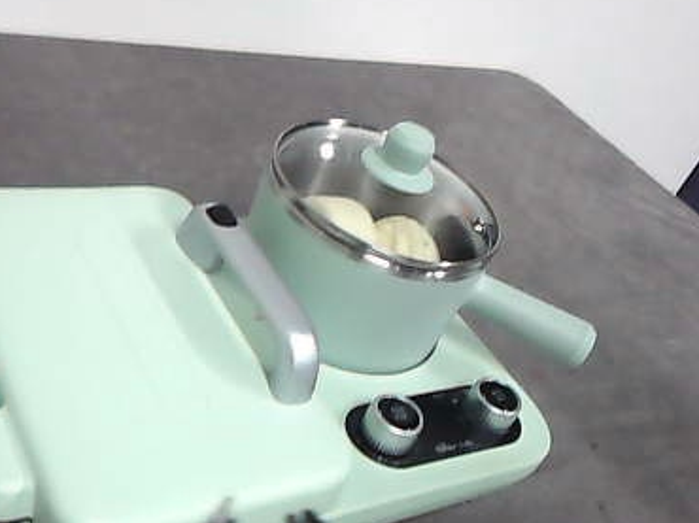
Would the gripper, opening to 10 cm, be wide enough for the green knob?
Yes
From the green knob near column 399, row 163 to the lid near column 375, row 191: what is the 3D move in camera-relative left/right, up/down and forward/back? Answer in cm.
1.3 cm left, 1.5 cm down and 1.1 cm forward
